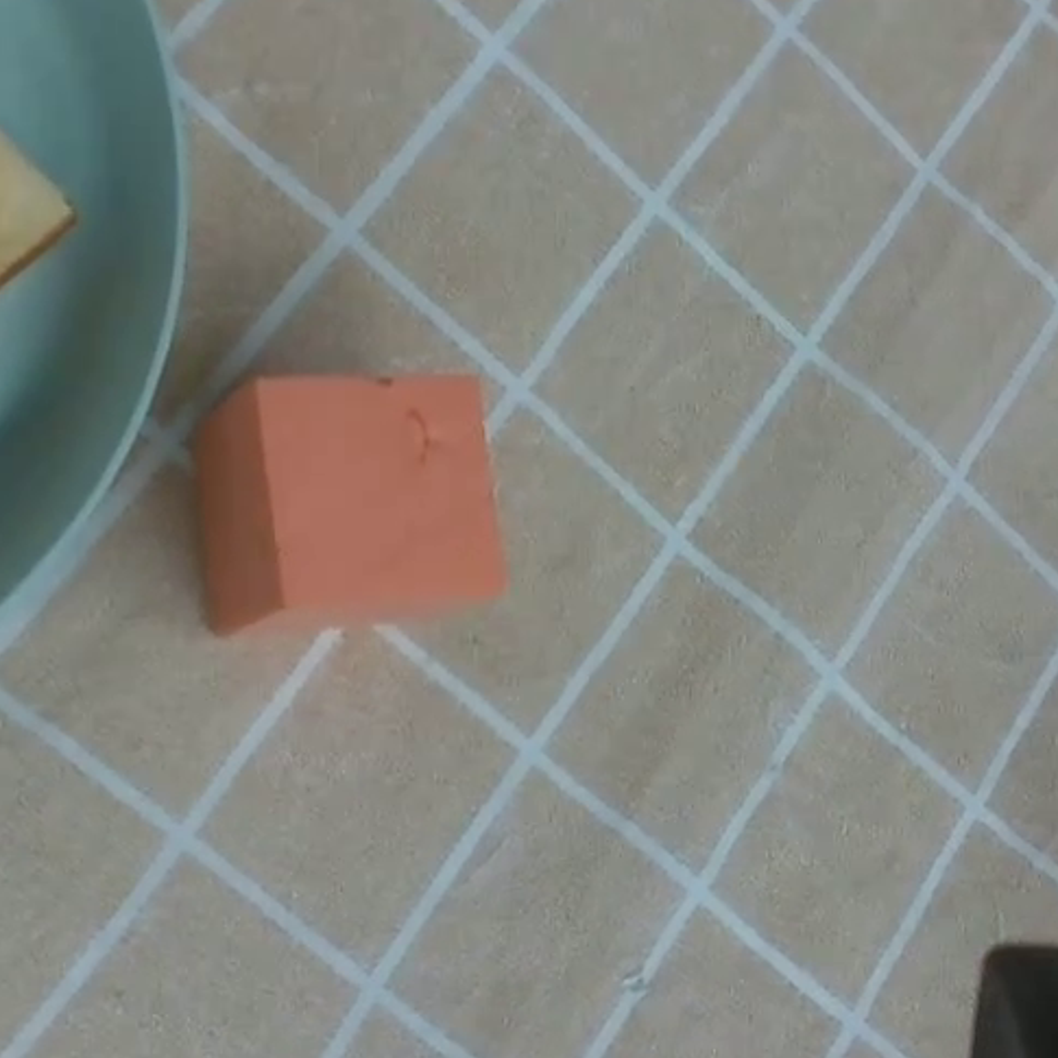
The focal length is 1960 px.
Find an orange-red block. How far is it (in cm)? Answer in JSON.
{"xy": [350, 515], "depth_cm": 28.9}
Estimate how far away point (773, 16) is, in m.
0.376
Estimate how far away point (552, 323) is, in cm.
34.6
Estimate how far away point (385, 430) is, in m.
0.293
